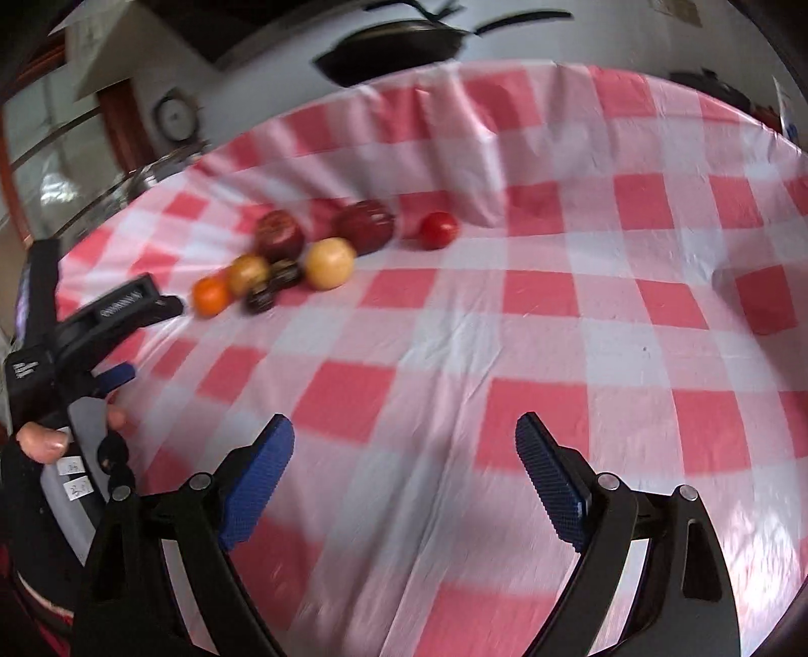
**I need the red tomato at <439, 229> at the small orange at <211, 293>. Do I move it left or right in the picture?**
Left.

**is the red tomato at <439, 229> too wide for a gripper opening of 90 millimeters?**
No.

